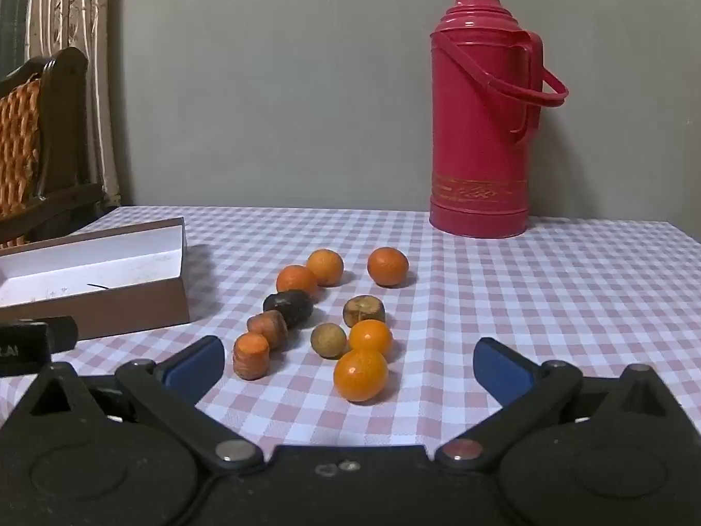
The photo shows the tall red thermos flask, relative to the round tangerine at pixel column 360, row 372, on the right.
For the tall red thermos flask versus the round tangerine in the camera frame, the vertical direction is up.
the depth move for the round tangerine to reach the tall red thermos flask, relative to the camera, is farther
